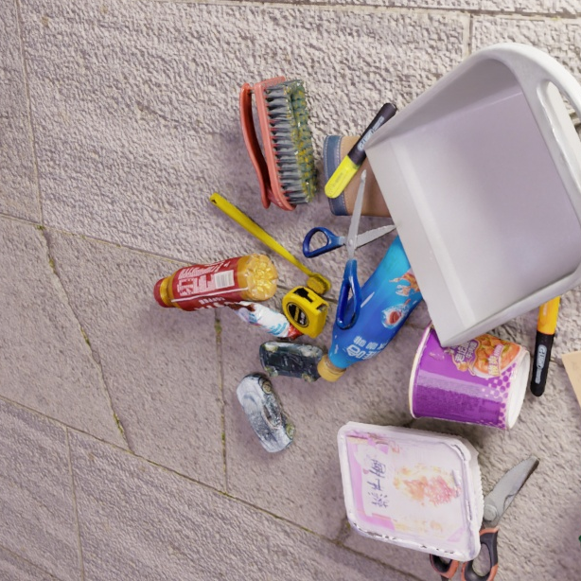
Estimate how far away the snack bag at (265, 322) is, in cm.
102.2
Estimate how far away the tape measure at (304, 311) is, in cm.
101.0
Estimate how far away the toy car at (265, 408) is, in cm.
110.1
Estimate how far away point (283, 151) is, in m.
0.917
